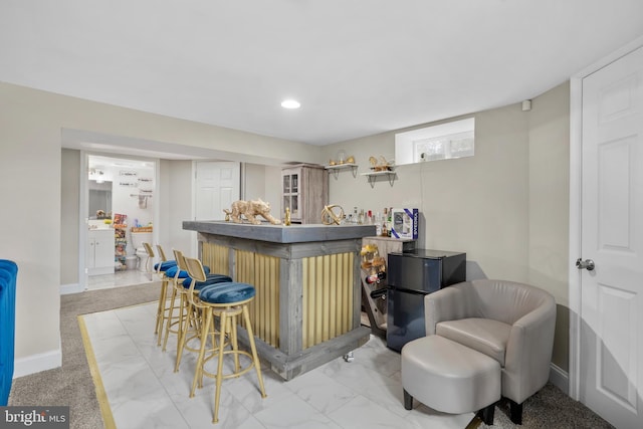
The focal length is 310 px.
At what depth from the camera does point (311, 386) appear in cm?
233

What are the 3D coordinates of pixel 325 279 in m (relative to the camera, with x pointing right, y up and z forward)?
(0.03, -0.55, 2.59)

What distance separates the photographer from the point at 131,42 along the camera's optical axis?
1.88 meters

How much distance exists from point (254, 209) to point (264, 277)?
61cm

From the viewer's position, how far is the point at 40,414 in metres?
1.87

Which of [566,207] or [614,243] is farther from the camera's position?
[566,207]

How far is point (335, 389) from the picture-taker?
2.30m

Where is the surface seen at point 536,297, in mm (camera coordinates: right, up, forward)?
(1648, -641, 2354)

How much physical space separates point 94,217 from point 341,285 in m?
7.01

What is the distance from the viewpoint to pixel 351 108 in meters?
3.09

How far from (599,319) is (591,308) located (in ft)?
0.27

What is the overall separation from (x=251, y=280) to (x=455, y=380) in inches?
70.6

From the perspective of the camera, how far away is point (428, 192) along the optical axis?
3611 millimetres

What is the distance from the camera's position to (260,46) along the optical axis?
192 cm

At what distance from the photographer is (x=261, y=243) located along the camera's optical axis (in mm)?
2582

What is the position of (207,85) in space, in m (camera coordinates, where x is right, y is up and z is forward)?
(-0.95, 1.07, 2.55)

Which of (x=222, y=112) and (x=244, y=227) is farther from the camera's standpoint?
(x=222, y=112)

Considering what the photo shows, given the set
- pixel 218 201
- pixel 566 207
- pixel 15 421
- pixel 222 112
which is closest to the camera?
pixel 15 421

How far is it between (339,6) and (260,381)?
7.78ft

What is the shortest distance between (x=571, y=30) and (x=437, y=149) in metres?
2.03

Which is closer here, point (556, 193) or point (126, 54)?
point (126, 54)

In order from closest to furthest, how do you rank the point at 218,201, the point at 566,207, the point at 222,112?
the point at 566,207 < the point at 222,112 < the point at 218,201

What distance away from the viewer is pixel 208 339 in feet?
10.5
